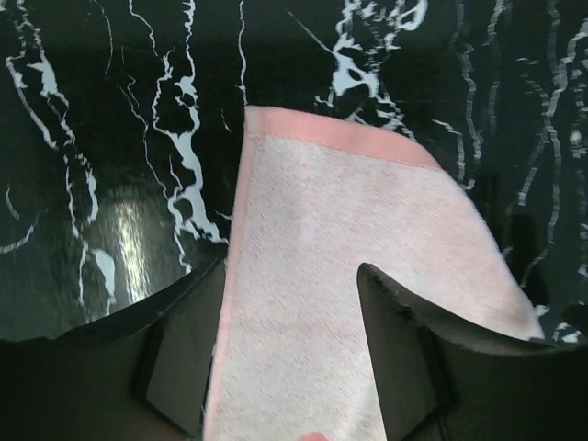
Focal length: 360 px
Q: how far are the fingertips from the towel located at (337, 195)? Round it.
0.08 m

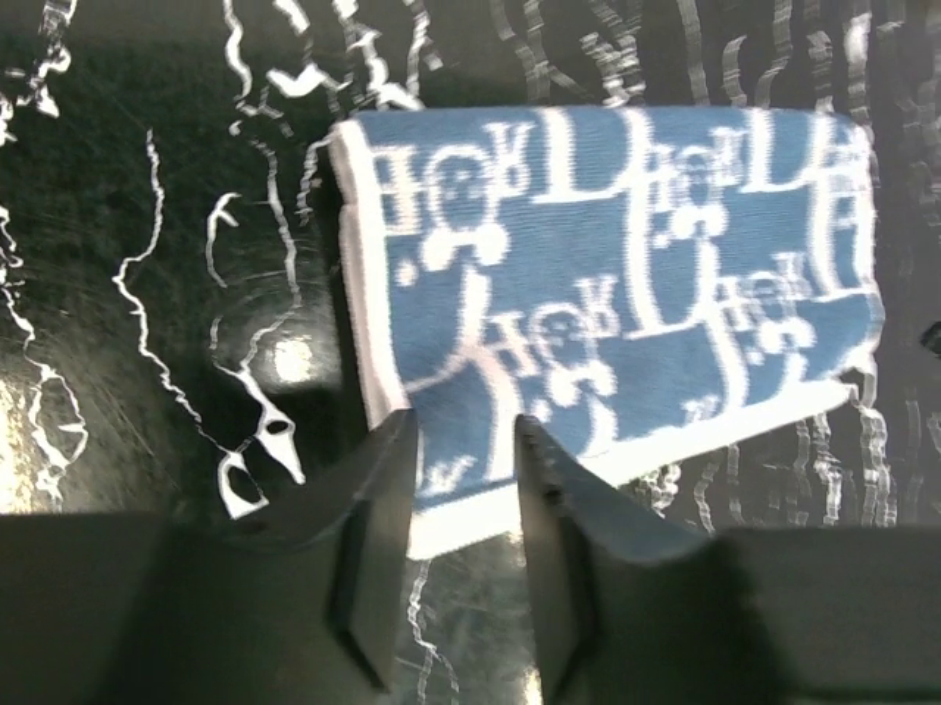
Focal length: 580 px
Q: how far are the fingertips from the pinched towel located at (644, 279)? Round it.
0.11 m

